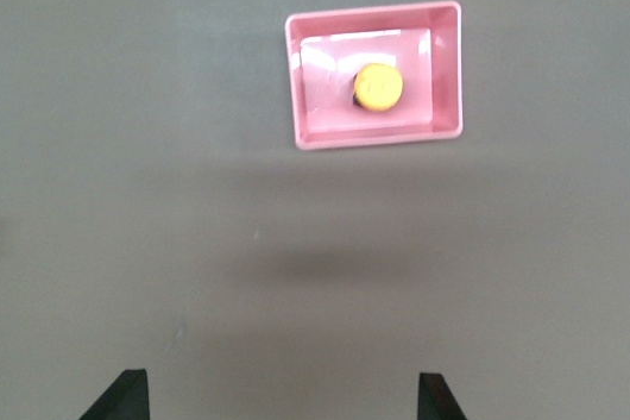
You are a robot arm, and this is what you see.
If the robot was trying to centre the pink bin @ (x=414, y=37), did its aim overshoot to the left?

Yes.

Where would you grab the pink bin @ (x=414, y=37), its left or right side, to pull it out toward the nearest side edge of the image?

Right.

